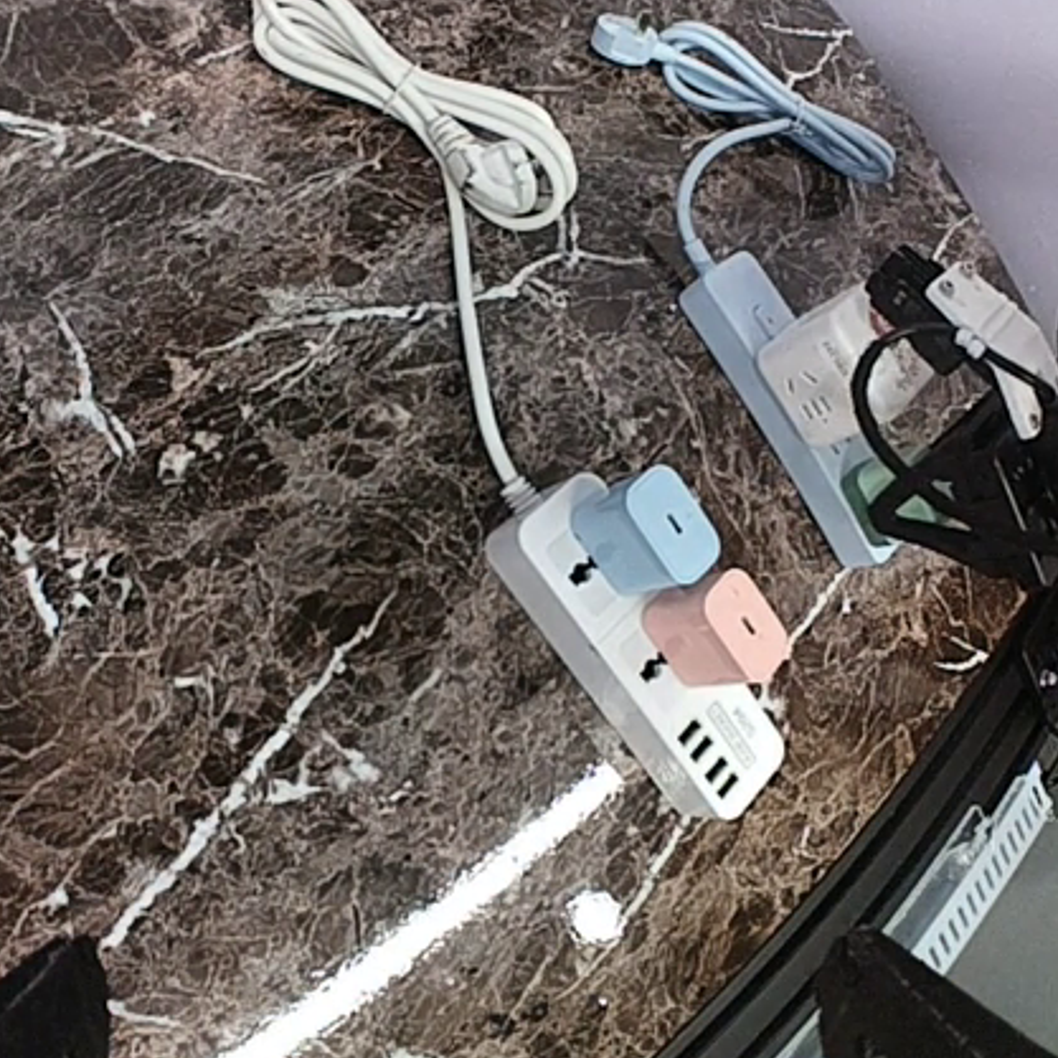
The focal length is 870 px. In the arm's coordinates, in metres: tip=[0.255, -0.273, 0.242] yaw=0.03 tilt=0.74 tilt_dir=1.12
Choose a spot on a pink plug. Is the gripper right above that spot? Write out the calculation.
Pink plug: at (719, 633)
Where the gripper would land: (227, 817)
Error right in the picture ≈ 0.165 m
Error up in the picture ≈ 0.064 m
Picture right, in the arm's axes = (cos(yaw), sin(yaw)) = (cos(0.03), sin(0.03)) = (1.000, 0.030)
Picture up, in the arm's axes = (-sin(yaw), cos(yaw)) = (-0.030, 1.000)
Move = error right × picture right + error up × picture up = 0.165 × (1.000, 0.030) + 0.064 × (-0.030, 1.000) = (0.163, 0.069) m
Goal = tip + move = (0.255, -0.273) + (0.163, 0.069) = (0.418, -0.204) m
Length of the move = √(0.163² + 0.069²) = 0.177 m
Lined up (within 0.02 m)? 0.177 ≥ 0.02, so no
